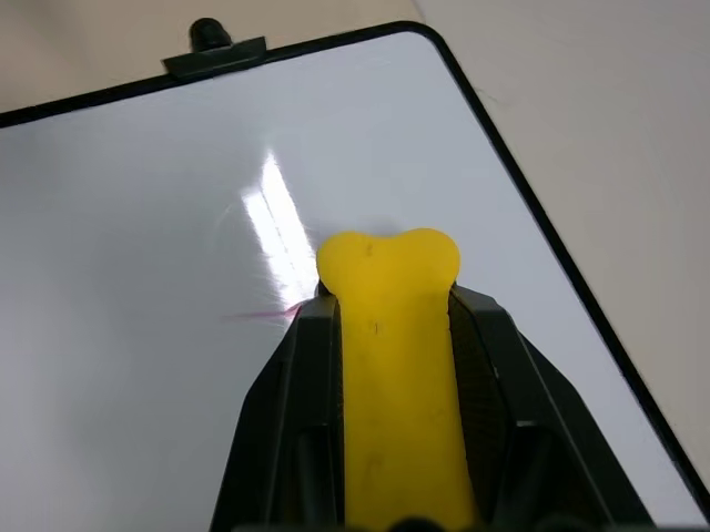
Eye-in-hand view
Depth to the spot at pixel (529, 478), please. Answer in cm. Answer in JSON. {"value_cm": 6.6}
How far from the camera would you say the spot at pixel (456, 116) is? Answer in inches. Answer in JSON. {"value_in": 5.3}
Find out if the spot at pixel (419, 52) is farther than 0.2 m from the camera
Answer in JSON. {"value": false}
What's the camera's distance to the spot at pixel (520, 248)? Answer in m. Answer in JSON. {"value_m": 0.121}
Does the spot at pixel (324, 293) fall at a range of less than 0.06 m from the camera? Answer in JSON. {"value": false}
